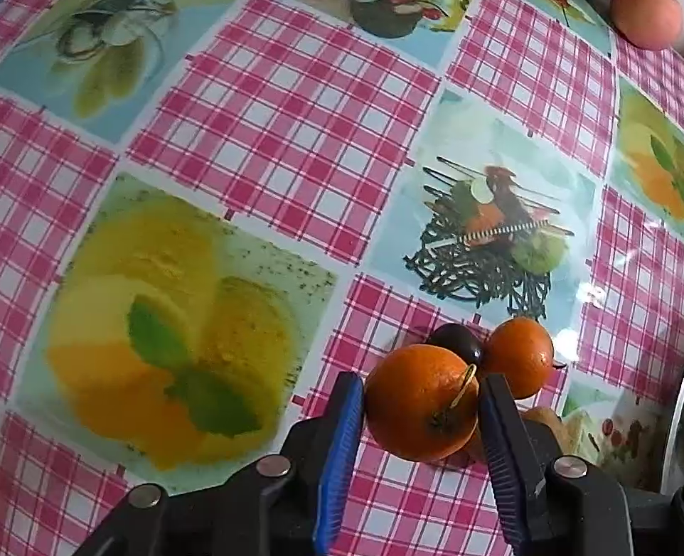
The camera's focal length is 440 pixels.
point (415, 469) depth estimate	0.179 metres
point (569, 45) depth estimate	0.263 metres
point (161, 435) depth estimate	0.161 metres
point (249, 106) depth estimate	0.200 metres
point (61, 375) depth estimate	0.156 metres
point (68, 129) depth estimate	0.177 metres
